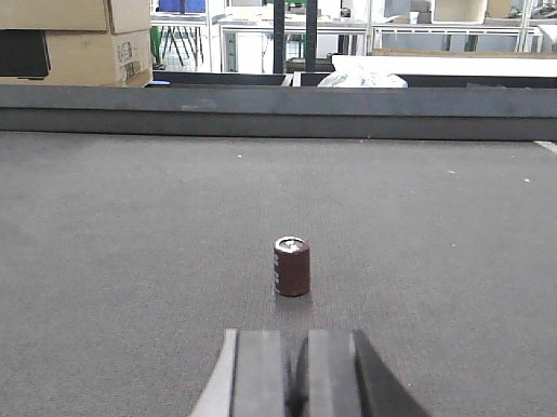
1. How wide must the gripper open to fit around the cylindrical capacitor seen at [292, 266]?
I'd estimate 2.9cm.
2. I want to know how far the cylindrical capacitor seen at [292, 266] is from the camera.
Somewhere near 41.9cm.
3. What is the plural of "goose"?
The plural of "goose" is "geese".
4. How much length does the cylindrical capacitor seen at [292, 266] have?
I'd put the cylindrical capacitor seen at [292, 266] at 4.8cm.
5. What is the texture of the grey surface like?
Matte with small pale specks
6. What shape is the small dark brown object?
Cylindrical
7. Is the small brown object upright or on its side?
It is standing upright.
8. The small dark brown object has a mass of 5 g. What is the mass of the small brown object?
Its mass is 5 g.
